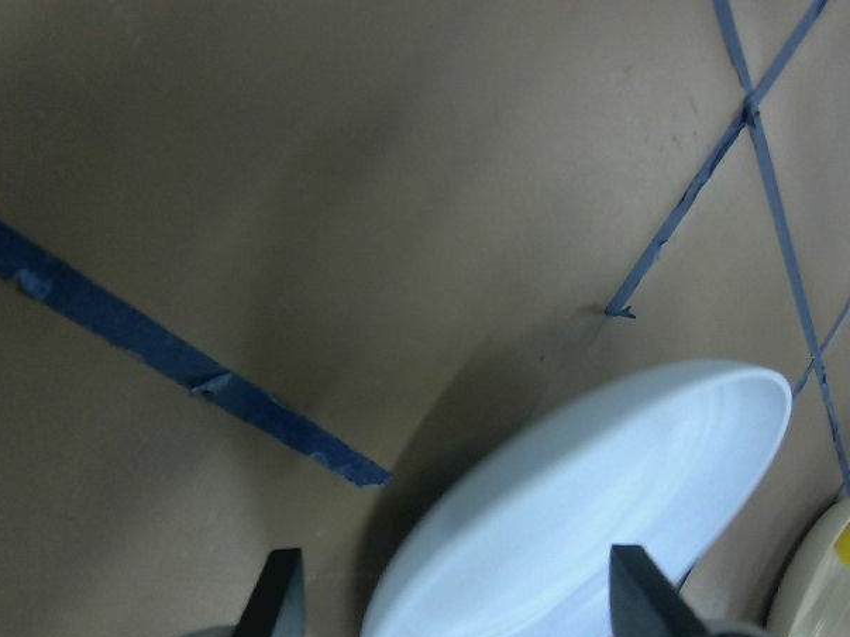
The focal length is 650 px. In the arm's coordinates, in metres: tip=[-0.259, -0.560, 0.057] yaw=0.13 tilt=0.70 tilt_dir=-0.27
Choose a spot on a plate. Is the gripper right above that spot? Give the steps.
Plate: pixel (581, 520)
Going straight down, the gripper lands at: (319, 467)
Offset right in the image ≈ 0.131 m
Offset up in the image ≈ -0.076 m
Image right, in the arm's axes = (cos(yaw), sin(yaw)) = (cos(0.13), sin(0.13)) = (0.992, 0.130)
Image up, in the arm's axes = (-sin(yaw), cos(yaw)) = (-0.130, 0.992)
Move = offset right × image right + offset up × image up = 0.131 × (0.992, 0.130) + (-0.076) × (-0.130, 0.992) = (0.140, -0.058) m
Target = tip + move = (-0.259, -0.560) + (0.140, -0.058) = (-0.119, -0.618) m
Length of the move = √(0.140² + (-0.058)²) = 0.152 m
Lined up (within 0.02 m)? 0.152 ≥ 0.02, so no
